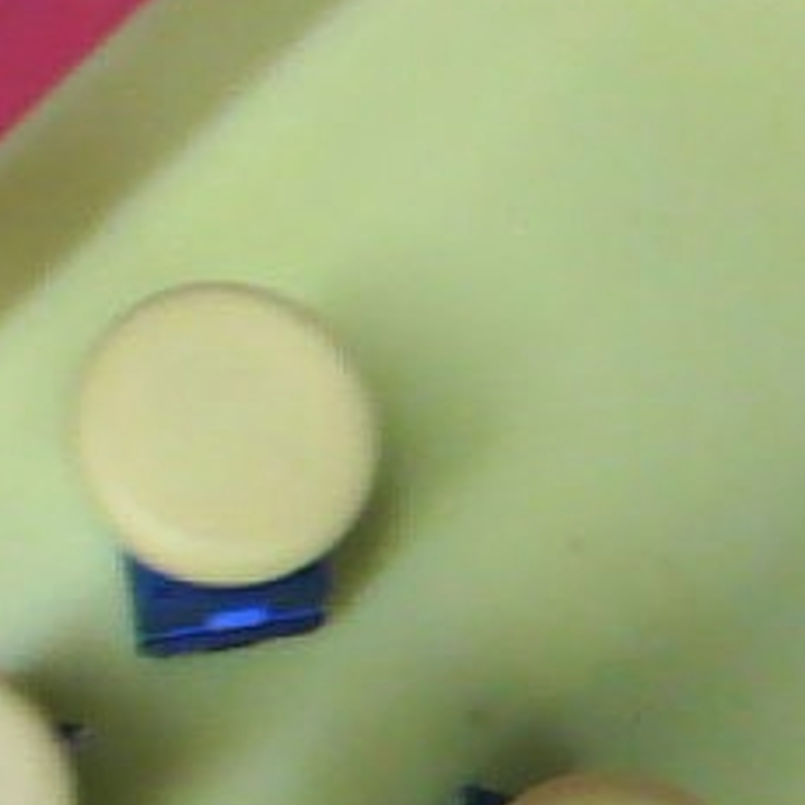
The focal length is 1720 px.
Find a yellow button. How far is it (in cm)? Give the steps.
Location: (229, 428)
Edges: (78, 434), (376, 434)
Size in the image = 376 - 78 = 298 px
Physical size ~ 3.7 cm
Depth = focal length * physical size / size in the image = 1720 * 3.7 / 298 = 21.4 cm
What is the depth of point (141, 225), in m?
0.295
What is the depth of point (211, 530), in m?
0.211
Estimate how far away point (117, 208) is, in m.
0.294
